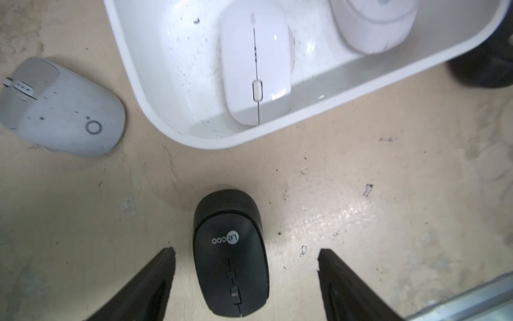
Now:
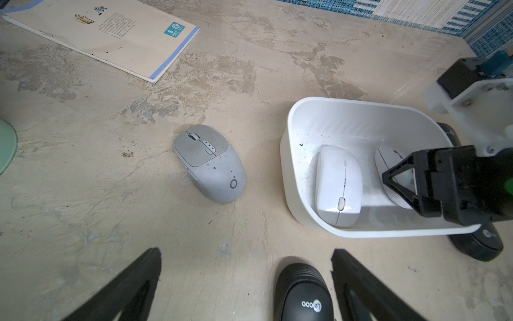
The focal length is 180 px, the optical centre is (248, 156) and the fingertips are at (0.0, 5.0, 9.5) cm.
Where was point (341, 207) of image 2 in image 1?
[259, 95]
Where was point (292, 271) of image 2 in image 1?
[203, 206]
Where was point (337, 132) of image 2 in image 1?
out of view
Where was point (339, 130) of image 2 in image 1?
out of view
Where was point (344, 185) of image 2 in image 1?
[256, 59]
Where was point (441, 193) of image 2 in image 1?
out of view
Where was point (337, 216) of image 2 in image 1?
[257, 111]
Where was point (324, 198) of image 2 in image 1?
[234, 92]
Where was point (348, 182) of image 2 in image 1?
[262, 52]
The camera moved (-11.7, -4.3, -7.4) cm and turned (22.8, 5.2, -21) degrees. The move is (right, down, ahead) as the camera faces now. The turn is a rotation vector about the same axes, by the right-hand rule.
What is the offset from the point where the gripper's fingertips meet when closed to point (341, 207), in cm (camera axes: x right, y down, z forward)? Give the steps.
In image 1: (259, 95)
Lens distortion: small
With the camera's turn undone = (259, 95) rotated by (-22.8, -5.2, 21) degrees = (250, 172)
Parallax in x = 250 - 341 = -91 px
Pixels from centre = 250 - 248 = 2 px
Depth = (focal length × move right - pixels from centre × move ahead) / parallax = (180 × (-11.7) - 2 × (-7.4)) / (-91) = (-2106 - (-14.8)) / (-91) = -2091.2 / (-91) = 23.0 cm
Right of the camera ≈ 11.9 cm
Down from the camera ≈ 6.2 cm
Offset = (right, down, depth) - fingertips = (11.9, 6.2, 23.0) - (0.0, 5.0, 9.5) = (11.9, 1.2, 13.5) cm
If I closed now, would that point be between the fingertips? no
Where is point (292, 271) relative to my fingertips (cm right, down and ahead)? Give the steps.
In image 1: (203, 206)
Lens distortion: small
With the camera's turn undone = (203, 206) rotated by (-22.8, -5.2, 21) degrees = (140, 270)
Parallax in x = 140 - 292 = -152 px
Pixels from centre = 140 - 248 = -108 px
Depth = (focal length × move right - pixels from centre × move ahead) / parallax = (180 × (-11.7) - (-108) × (-7.4)) / (-152) = (-2106 - 799.2) / (-152) = -2905.2 / (-152) = 19.1 cm
Right of the camera ≈ 4.8 cm
Down from the camera ≈ 11.5 cm
Offset = (right, down, depth) - fingertips = (4.8, 11.5, 19.1) - (0.0, 5.0, 9.5) = (4.8, 6.5, 9.6) cm
If I closed now, would that point be between the fingertips? no
